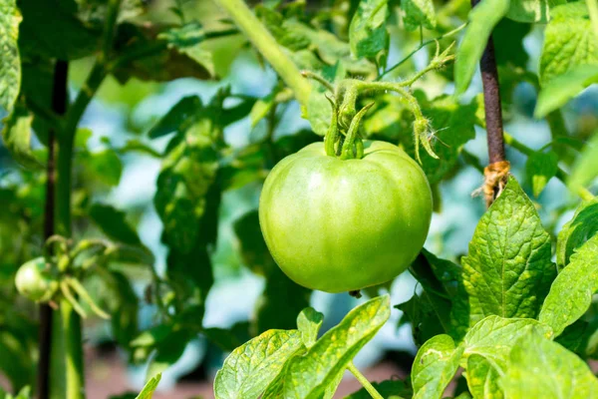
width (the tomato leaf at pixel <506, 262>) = 3.7 cm
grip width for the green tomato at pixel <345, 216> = 7.2 cm
